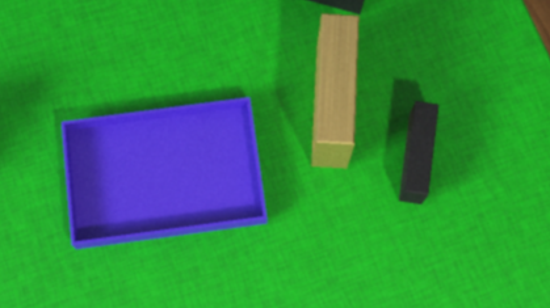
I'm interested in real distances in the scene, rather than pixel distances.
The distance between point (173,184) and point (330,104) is 10.4 centimetres.
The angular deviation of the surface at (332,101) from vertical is 90°.
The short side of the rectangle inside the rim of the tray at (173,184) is 6.9 centimetres.
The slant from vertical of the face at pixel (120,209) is 90°.
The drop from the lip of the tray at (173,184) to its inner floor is 1.1 centimetres.
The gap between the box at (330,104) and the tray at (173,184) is 3.0 centimetres.
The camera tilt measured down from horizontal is 74°.
